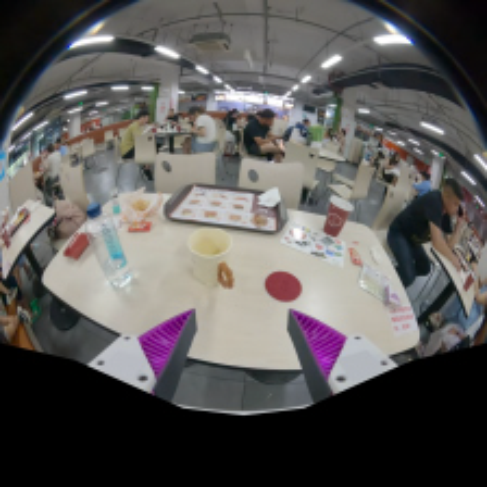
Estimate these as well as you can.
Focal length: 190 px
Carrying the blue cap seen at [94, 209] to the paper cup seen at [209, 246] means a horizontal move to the right in the frame.
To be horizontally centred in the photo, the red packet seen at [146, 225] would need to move right.
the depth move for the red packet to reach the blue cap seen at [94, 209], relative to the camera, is closer
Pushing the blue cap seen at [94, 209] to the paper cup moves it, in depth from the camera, farther
